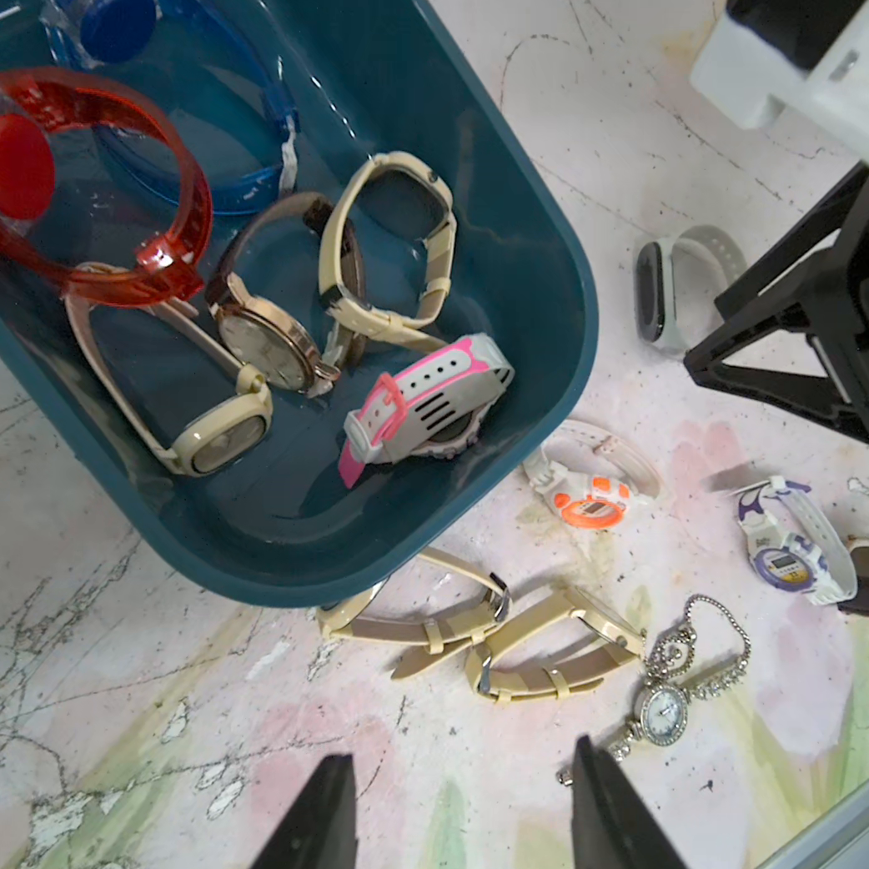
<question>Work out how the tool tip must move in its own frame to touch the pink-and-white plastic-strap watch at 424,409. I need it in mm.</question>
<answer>15 mm left, 14 mm up, 128 mm forward</answer>
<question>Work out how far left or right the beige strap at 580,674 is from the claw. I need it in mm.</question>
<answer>48 mm right</answer>
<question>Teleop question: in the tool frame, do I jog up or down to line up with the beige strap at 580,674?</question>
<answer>down</answer>
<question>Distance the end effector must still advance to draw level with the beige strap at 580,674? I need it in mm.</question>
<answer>113 mm</answer>
